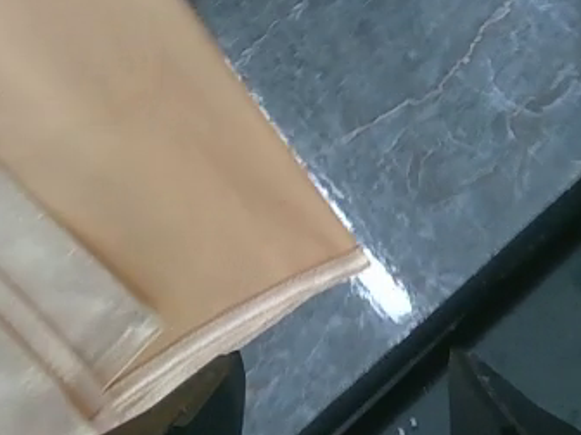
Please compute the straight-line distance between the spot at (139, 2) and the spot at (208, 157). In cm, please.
4.6
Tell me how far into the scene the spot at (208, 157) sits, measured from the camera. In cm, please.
20.4
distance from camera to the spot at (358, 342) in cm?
24.0
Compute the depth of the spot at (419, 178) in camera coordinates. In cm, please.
23.8
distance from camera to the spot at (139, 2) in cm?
19.7
